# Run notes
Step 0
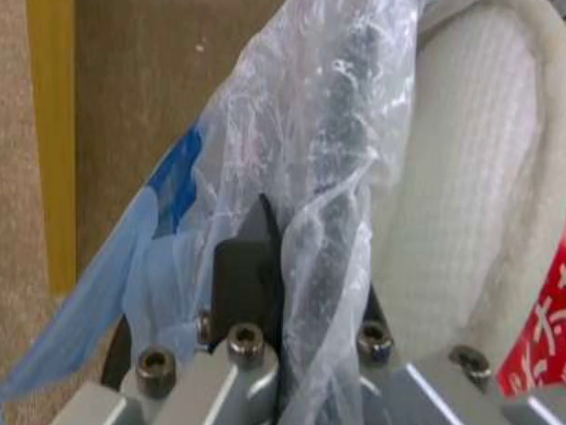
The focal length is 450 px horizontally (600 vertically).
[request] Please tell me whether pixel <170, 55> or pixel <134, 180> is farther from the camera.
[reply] Pixel <170, 55>
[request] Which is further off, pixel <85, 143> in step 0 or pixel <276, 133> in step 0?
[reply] Pixel <85, 143> in step 0
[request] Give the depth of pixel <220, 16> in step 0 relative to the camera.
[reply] 69.8 cm
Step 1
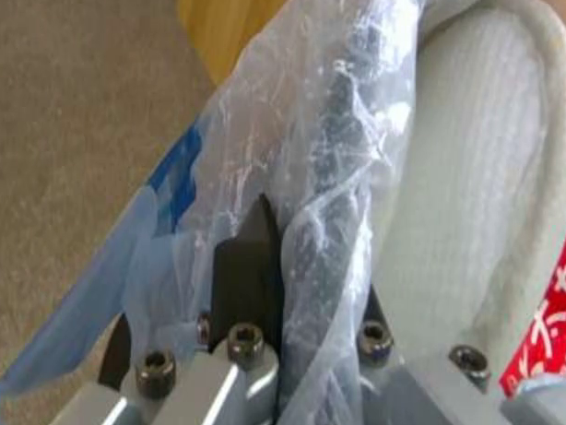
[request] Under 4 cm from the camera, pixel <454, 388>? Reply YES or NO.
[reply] NO
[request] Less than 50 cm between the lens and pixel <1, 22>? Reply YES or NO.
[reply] NO
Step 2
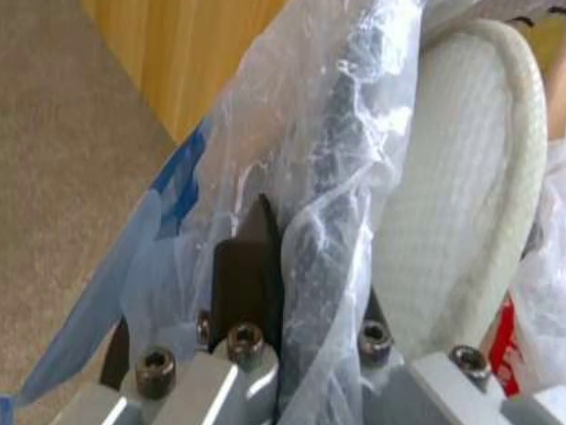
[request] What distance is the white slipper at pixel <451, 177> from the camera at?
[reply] 15.4 cm
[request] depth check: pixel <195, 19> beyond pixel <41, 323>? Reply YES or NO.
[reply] YES
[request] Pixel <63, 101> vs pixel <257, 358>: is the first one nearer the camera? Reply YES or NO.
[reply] NO
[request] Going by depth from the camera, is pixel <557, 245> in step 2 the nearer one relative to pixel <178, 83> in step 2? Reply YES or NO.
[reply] YES
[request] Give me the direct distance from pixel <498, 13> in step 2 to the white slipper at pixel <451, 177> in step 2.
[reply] 5.6 cm
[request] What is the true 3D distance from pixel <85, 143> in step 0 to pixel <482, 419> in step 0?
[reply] 51.6 cm
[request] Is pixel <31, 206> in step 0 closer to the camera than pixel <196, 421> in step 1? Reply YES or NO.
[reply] NO
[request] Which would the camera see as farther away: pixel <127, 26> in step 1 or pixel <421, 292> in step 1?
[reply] Pixel <127, 26> in step 1
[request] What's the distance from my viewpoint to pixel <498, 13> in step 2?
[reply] 17.5 cm
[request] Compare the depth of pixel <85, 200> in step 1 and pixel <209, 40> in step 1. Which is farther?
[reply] Pixel <209, 40> in step 1
